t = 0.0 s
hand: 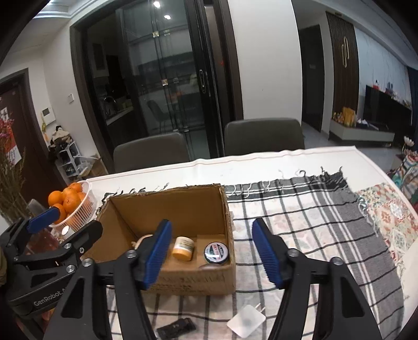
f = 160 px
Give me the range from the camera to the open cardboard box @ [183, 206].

293mm

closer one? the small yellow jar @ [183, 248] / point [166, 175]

The small yellow jar @ [183, 248]

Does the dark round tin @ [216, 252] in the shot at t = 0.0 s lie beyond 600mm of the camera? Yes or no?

No

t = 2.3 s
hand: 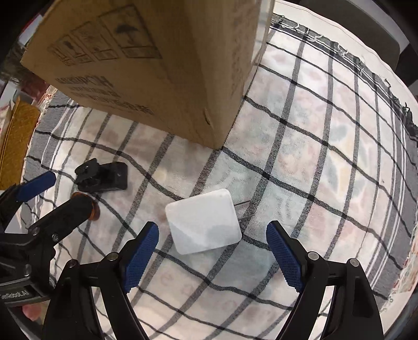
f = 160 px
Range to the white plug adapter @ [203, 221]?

121mm

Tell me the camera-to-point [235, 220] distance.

120mm

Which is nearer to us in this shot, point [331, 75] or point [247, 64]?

Point [247, 64]

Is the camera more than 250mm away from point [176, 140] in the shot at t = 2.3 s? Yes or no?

No

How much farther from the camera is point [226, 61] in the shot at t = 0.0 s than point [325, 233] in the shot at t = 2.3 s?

1005mm

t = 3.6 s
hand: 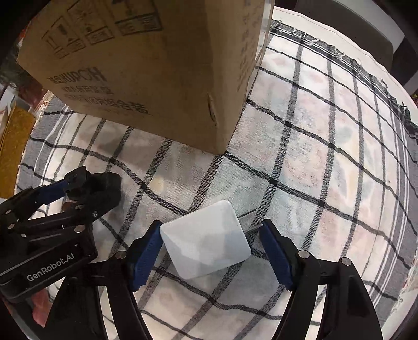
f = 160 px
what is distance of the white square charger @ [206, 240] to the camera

100mm

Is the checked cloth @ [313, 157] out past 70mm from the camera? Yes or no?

Yes

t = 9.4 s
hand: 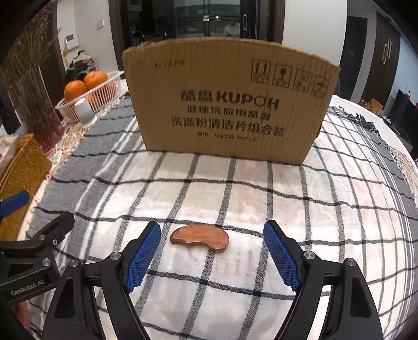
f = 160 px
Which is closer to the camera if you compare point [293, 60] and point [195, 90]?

Point [293, 60]

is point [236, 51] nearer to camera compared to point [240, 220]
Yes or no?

Yes

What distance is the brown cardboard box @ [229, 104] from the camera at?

153mm

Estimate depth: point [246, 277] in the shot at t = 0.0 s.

266mm

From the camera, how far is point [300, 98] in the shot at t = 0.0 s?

1194mm

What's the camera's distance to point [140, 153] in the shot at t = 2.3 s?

155mm

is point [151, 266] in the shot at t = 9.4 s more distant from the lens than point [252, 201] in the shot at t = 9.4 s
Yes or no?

No

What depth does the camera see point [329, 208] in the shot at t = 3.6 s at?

117mm

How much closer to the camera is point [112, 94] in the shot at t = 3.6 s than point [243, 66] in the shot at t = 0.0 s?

971mm

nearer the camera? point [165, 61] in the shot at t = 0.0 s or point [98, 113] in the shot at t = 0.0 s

Point [165, 61] in the shot at t = 0.0 s

